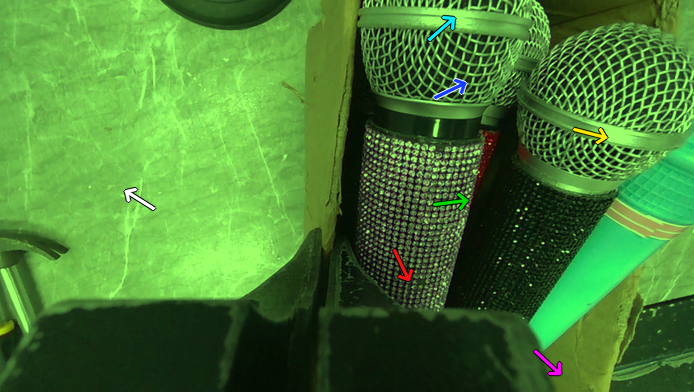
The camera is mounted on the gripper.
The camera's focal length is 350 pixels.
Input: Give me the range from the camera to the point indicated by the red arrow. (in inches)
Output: 4.9
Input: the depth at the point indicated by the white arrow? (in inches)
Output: 9.7
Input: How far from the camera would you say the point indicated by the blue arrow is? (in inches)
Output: 3.8
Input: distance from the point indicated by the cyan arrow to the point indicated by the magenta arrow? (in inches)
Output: 8.5
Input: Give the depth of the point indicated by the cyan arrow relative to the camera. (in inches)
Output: 3.5
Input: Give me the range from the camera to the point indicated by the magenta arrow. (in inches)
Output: 8.2
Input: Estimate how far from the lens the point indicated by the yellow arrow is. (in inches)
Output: 4.1
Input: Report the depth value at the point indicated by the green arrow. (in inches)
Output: 4.7
